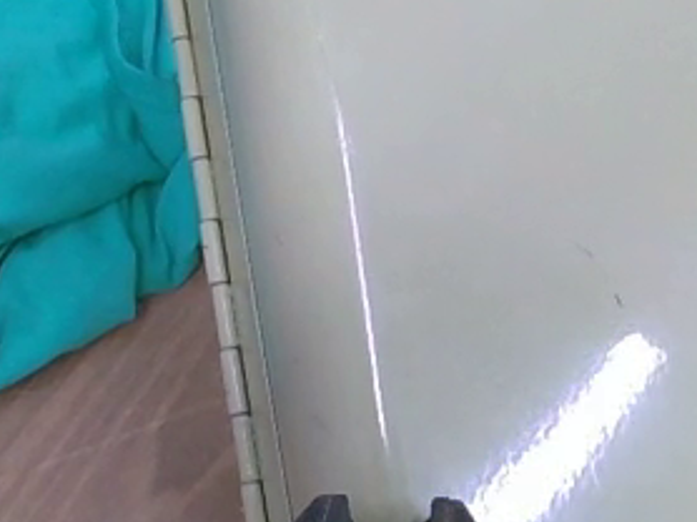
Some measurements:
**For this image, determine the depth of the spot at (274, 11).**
Looks like 17.5 cm.

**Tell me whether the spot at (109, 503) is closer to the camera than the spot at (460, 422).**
No.

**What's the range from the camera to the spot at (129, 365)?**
Close to 35.2 cm.

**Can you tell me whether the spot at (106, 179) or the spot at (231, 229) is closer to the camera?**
The spot at (231, 229) is nearer.

